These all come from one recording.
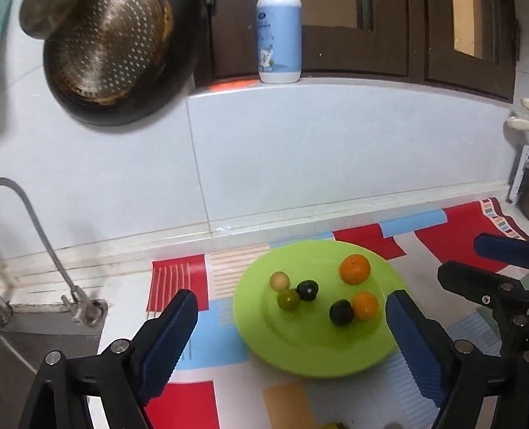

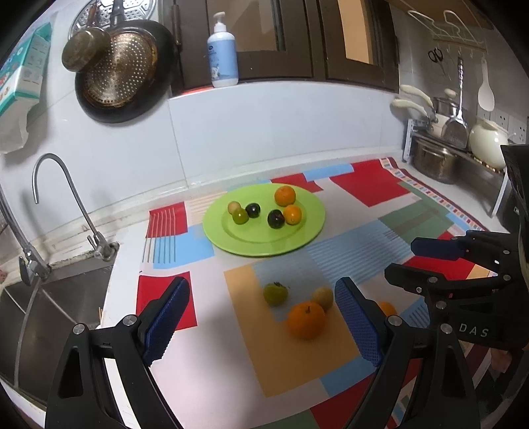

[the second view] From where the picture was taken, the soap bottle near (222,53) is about 11.6 in away.
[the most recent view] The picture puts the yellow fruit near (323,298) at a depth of 8.1 in.
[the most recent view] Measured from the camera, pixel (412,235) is 11.6 in away.
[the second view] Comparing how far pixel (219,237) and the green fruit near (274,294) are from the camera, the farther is pixel (219,237).
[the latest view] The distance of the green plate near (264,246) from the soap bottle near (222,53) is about 15.2 in.
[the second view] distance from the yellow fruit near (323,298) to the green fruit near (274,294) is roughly 2.2 in
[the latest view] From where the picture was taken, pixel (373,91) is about 16.7 in away.
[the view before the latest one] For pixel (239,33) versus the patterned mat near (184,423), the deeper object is pixel (239,33).
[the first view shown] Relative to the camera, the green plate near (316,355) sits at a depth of 9.6 in.
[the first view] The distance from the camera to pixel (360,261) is 12.6 in.
